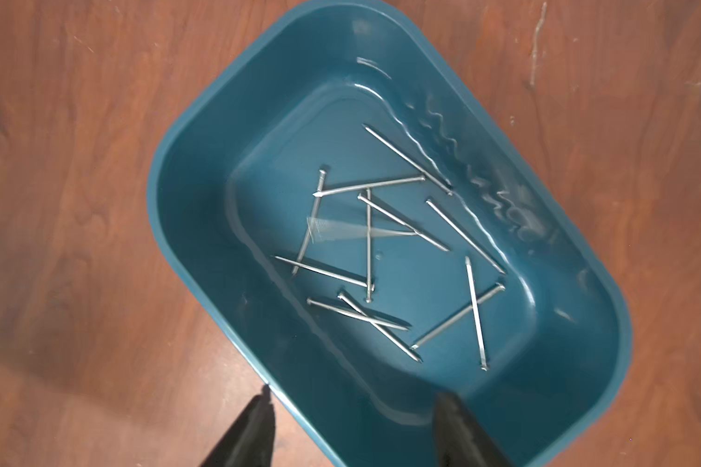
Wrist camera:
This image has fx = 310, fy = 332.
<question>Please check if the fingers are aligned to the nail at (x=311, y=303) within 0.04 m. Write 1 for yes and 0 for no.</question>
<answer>0</answer>
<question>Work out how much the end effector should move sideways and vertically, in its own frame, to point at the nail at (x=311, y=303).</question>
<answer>left by 0.034 m; down by 0.051 m</answer>
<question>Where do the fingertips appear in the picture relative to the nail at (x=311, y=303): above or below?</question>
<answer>below</answer>
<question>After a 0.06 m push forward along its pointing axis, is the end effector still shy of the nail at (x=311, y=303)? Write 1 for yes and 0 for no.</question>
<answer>1</answer>
